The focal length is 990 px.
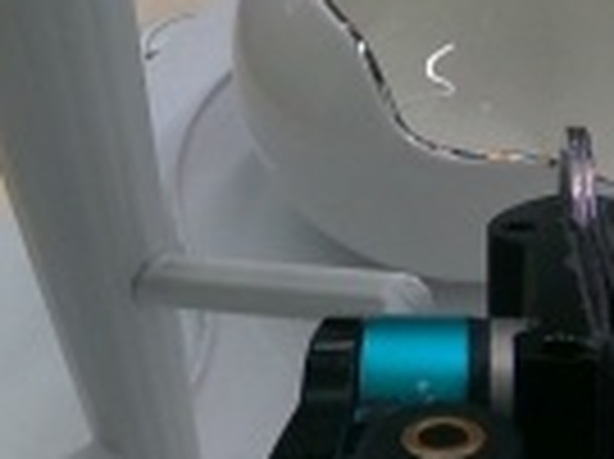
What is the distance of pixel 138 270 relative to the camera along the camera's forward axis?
15.0 cm

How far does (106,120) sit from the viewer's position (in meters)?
0.128

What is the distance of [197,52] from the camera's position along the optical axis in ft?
1.221

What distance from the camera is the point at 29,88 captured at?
121mm

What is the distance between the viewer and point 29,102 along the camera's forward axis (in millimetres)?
123

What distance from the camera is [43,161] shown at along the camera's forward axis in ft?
0.429

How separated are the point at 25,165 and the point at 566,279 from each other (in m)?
0.074

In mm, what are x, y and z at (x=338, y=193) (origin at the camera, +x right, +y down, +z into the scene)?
(9, -9, 256)

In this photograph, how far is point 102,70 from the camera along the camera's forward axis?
121mm

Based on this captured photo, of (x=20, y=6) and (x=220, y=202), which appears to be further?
(x=220, y=202)

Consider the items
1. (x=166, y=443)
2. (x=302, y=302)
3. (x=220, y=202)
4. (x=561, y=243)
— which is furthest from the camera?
(x=220, y=202)

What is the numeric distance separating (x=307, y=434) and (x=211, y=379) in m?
0.196

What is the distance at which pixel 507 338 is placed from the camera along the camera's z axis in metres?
0.084

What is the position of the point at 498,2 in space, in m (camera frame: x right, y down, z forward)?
(0.061, -0.072, 0.307)

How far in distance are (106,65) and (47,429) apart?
179mm

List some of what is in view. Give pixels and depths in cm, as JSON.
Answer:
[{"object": "post", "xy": [34, 74], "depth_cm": 12.0}]

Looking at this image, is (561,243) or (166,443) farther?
(166,443)

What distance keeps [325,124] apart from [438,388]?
166 mm
